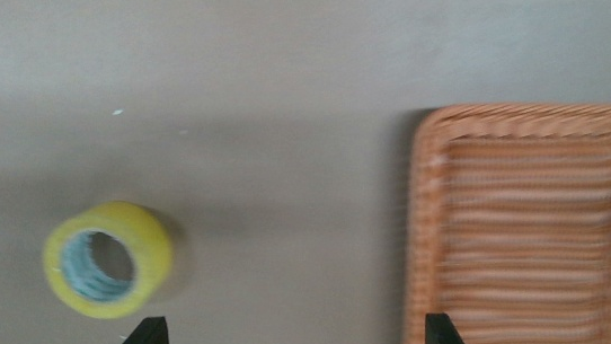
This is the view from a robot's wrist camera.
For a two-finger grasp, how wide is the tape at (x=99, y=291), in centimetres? It's about 12.1 centimetres across.
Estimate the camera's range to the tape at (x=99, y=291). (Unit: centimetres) 44.4 centimetres, roughly.
